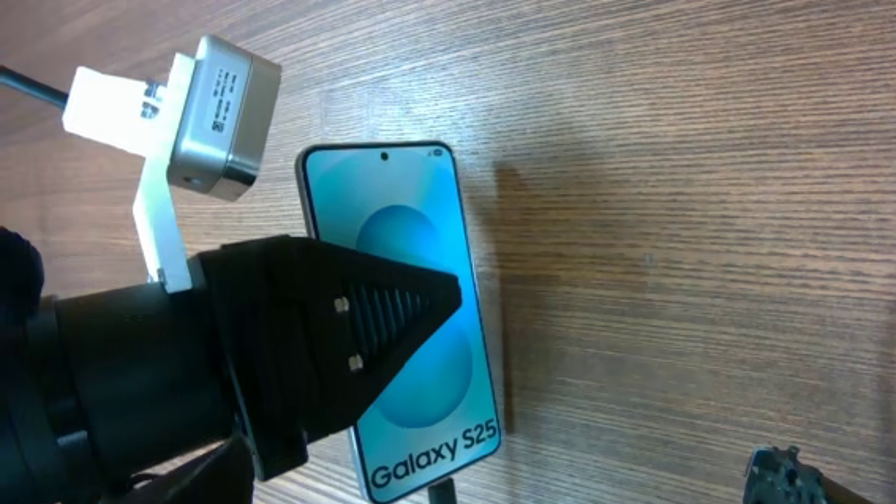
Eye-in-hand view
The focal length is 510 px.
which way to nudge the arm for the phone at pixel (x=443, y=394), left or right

left

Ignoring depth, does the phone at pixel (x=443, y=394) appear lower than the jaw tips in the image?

no

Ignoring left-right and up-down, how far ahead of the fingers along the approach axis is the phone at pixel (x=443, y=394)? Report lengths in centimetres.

11.1

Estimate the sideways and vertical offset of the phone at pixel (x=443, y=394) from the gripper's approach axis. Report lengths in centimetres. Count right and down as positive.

[-2.6, 6.6]

